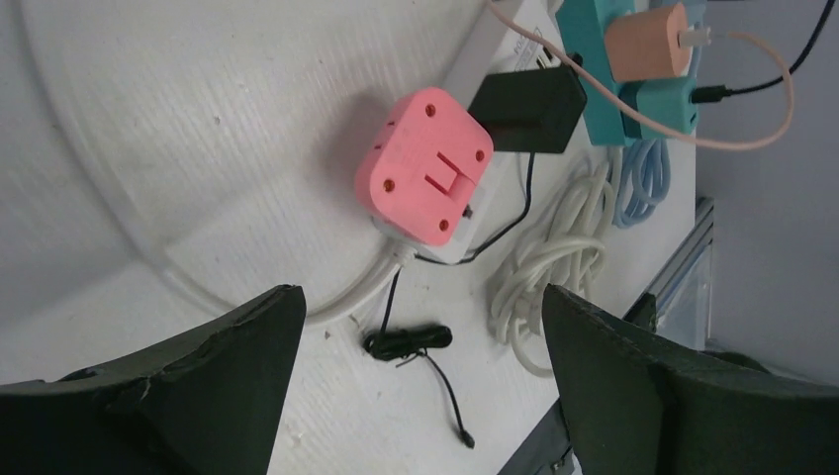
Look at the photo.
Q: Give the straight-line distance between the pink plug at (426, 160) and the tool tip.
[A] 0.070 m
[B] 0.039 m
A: [A] 0.070 m
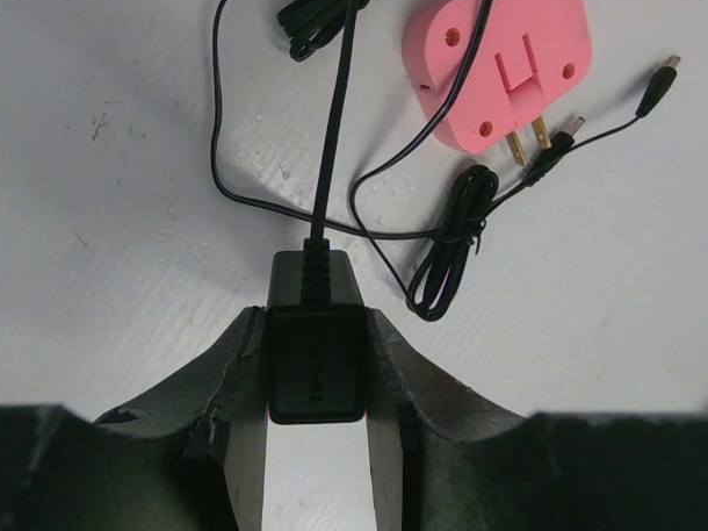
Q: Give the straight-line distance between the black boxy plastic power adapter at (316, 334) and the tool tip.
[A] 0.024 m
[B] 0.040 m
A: [A] 0.024 m
